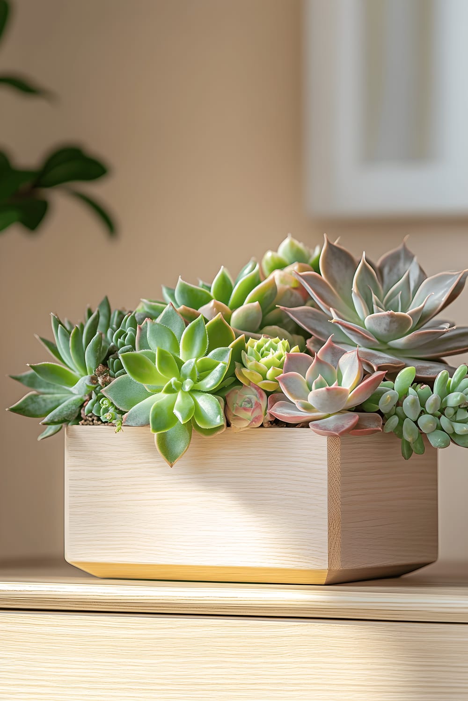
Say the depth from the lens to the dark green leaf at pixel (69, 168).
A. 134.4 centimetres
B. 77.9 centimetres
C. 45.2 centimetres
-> A.
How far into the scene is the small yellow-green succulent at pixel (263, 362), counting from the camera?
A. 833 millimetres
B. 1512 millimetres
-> A.
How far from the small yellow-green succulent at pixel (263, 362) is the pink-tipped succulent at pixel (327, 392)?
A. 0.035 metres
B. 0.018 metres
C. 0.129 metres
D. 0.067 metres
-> D.
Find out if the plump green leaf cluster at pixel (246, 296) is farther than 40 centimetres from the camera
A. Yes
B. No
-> A.
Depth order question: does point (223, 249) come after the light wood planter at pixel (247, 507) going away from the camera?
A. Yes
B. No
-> A.
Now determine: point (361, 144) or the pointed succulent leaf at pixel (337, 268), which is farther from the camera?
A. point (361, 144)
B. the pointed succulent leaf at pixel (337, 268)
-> A.
